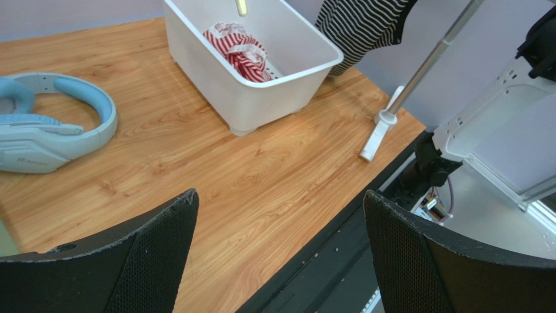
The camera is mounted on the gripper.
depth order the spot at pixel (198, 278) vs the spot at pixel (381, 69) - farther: spot at pixel (381, 69)
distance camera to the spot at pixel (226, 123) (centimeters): 62.5
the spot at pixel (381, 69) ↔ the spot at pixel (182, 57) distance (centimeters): 61.3
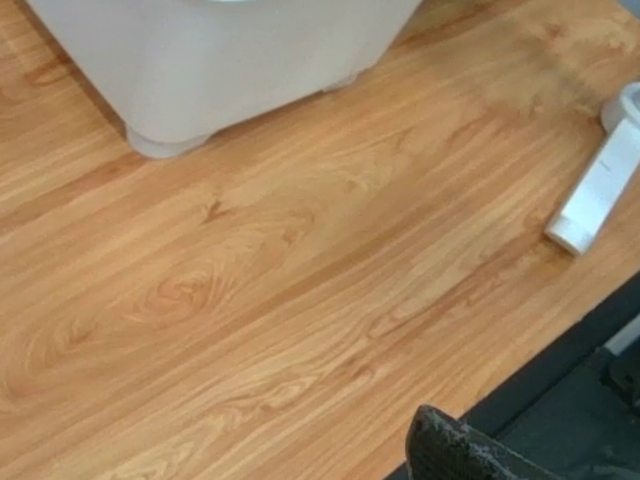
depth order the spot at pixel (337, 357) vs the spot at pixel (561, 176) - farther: spot at pixel (561, 176)
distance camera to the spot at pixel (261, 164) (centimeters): 64.3
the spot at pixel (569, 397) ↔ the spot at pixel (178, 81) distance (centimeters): 32.7
